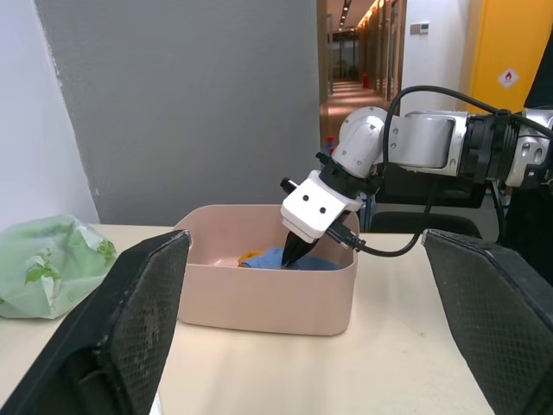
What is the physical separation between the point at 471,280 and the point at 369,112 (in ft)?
0.953

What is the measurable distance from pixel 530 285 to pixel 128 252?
8.3cm

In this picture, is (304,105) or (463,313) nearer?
(463,313)

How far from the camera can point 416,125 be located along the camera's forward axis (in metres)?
0.309

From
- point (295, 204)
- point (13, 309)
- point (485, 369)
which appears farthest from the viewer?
point (13, 309)

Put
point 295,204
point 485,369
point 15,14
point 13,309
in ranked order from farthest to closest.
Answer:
point 15,14
point 13,309
point 295,204
point 485,369

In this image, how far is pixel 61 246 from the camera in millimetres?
513

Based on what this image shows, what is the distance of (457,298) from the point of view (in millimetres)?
84

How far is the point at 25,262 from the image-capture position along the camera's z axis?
18.34 inches

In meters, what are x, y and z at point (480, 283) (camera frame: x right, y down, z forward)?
(0.045, 0.017, 0.074)

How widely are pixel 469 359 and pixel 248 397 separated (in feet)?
0.982

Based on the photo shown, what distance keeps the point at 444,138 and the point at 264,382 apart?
289 millimetres

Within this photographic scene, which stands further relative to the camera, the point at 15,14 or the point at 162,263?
the point at 15,14

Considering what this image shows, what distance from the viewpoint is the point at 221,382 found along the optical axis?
0.346 meters

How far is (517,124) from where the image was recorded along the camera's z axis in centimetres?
28.4

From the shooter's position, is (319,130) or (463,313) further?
(319,130)

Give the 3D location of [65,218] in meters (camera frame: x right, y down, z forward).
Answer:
(-0.347, 0.023, 0.563)

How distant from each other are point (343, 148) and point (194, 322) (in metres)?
0.272

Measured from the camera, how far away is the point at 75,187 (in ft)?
2.690

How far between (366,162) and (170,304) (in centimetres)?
29.4

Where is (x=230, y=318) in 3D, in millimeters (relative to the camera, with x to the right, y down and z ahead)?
(-53, 134, 402)

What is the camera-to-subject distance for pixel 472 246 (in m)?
0.079

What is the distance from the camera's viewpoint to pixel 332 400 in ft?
1.034
